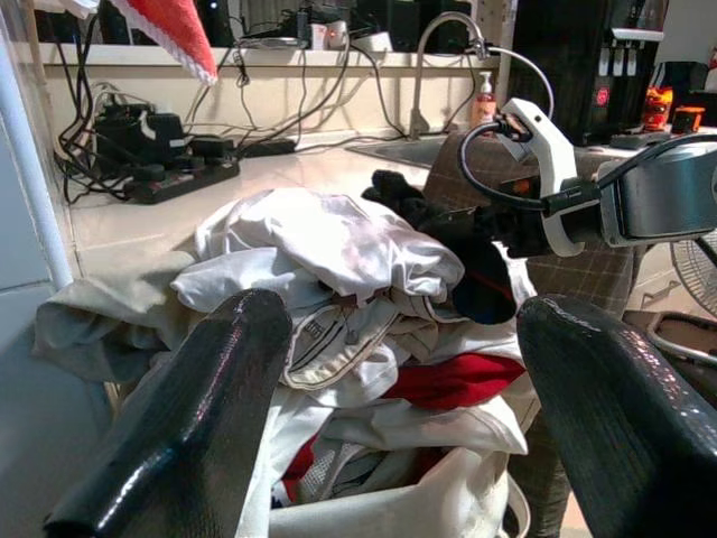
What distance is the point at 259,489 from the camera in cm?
25.6

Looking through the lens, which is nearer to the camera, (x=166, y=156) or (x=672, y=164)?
(x=672, y=164)

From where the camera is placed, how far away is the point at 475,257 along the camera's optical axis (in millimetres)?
352

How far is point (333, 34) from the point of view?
111.0 cm

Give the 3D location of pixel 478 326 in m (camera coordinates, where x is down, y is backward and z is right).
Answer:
(0.047, -0.368, 0.093)

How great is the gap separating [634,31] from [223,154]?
110.7cm

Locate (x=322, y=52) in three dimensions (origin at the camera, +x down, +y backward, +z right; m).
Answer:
(-0.515, -1.089, -0.097)

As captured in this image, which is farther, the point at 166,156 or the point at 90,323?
the point at 166,156

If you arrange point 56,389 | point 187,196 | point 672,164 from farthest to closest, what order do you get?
point 187,196 → point 56,389 → point 672,164

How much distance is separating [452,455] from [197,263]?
230mm

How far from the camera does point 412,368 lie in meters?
0.362

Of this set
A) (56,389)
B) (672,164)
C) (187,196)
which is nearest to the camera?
(672,164)

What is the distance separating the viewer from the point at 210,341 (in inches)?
2.87

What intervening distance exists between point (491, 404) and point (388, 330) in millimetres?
103

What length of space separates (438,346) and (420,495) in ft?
0.355

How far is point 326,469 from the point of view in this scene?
337mm

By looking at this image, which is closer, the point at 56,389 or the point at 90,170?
the point at 56,389

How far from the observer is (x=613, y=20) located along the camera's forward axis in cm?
112.0

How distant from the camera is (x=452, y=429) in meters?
0.350

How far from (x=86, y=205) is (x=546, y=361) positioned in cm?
68.7

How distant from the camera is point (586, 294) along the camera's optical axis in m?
0.451

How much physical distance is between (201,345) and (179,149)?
0.796m

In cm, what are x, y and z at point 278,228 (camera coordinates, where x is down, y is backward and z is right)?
(-2.6, -30.1, -5.5)
